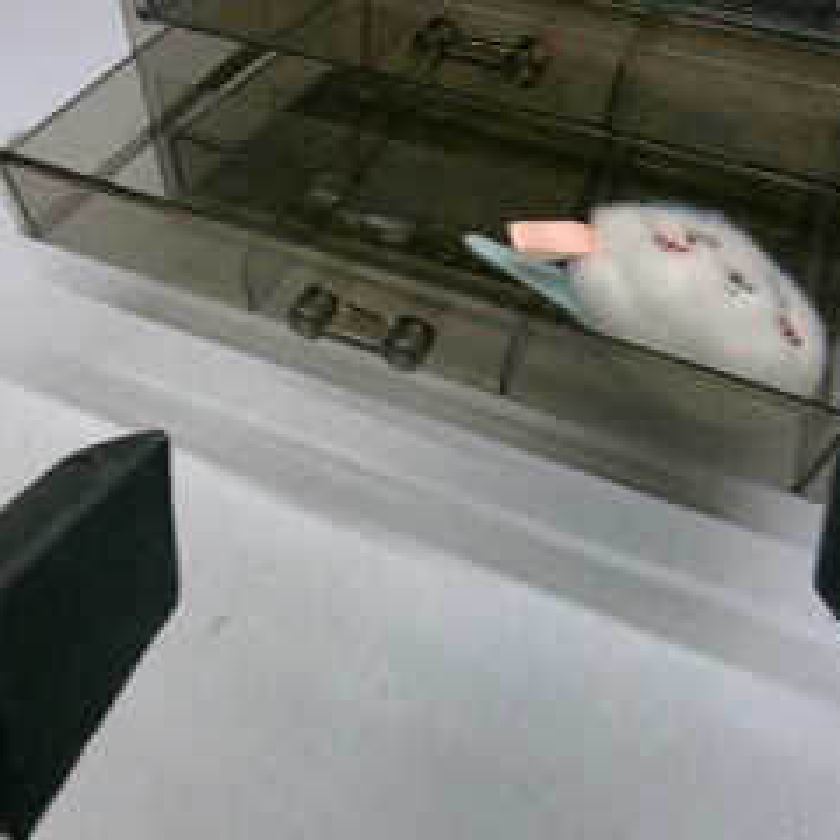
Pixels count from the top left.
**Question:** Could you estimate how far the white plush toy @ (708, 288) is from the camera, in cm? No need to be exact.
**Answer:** 16

